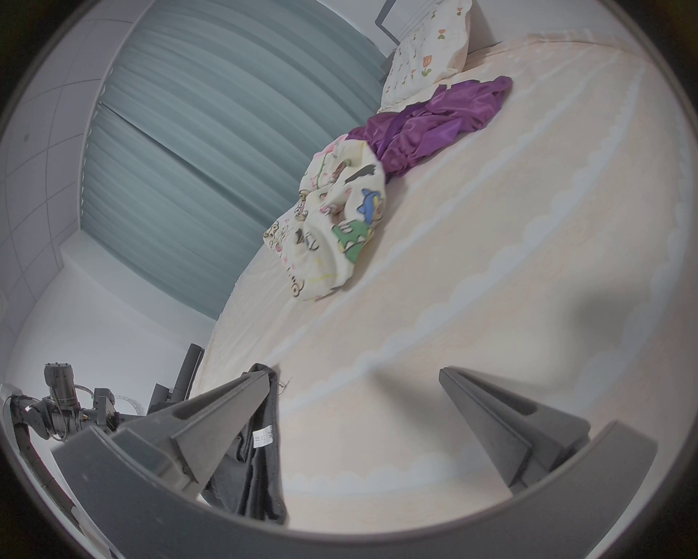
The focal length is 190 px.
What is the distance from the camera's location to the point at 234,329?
557 mm

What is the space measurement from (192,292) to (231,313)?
1724mm

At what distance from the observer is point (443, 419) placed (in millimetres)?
73

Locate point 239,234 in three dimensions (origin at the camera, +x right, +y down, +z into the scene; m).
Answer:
(-1.005, -0.416, 1.556)

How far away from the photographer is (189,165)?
1077 mm

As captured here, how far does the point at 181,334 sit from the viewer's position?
182.3 cm

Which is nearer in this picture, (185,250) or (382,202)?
(382,202)

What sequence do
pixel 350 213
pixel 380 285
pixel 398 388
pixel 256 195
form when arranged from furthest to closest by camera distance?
1. pixel 256 195
2. pixel 350 213
3. pixel 380 285
4. pixel 398 388

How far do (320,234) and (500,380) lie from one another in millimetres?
178

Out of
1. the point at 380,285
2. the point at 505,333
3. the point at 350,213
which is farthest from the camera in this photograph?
the point at 350,213

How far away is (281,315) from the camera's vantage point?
292 mm

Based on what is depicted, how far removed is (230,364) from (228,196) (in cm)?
147.0

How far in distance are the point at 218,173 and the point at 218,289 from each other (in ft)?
4.254

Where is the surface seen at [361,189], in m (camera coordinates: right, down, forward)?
(0.013, -0.093, 0.183)

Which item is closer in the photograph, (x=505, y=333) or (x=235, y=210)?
(x=505, y=333)

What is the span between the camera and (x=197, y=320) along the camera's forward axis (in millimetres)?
2055

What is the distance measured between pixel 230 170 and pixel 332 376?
167.4 cm

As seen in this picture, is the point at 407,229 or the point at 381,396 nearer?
the point at 381,396

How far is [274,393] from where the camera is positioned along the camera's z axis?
0.620ft

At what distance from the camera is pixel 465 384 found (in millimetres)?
65

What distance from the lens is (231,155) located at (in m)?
1.123

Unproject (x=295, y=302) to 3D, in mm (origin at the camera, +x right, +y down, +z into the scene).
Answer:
(-80, 33, 278)

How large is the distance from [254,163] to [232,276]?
1.190 meters
